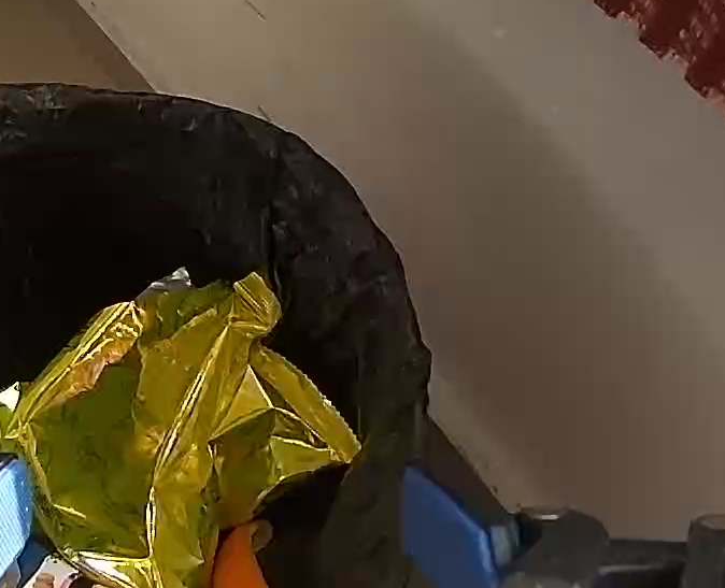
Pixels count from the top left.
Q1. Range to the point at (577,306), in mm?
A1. 365mm.

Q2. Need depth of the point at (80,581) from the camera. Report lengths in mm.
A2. 342mm.

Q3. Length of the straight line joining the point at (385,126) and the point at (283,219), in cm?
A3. 12.3cm.

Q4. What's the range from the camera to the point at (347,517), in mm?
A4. 308mm.

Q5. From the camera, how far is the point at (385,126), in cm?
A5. 41.1cm.

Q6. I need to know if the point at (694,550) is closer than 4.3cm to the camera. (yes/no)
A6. No.

